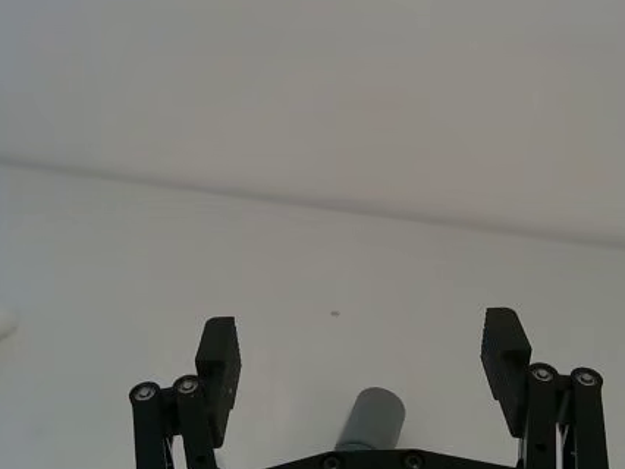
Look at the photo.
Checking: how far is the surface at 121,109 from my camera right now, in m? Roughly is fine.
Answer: It's 0.53 meters away.
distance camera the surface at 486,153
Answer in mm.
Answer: 451 millimeters.
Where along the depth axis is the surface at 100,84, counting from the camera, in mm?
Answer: The surface at 100,84 sits about 525 millimeters away.
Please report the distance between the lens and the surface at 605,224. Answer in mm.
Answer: 458 millimeters from the camera.
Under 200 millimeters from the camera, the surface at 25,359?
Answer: No
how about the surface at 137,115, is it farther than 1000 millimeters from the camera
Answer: No
